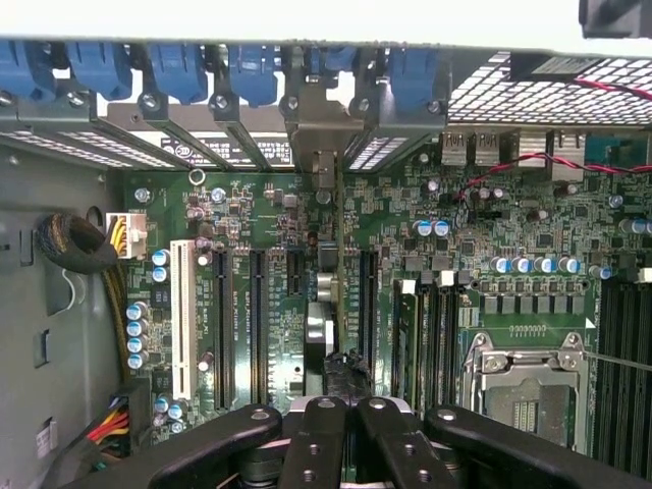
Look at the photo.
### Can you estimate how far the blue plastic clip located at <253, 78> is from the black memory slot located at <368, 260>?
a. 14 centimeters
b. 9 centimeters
a.

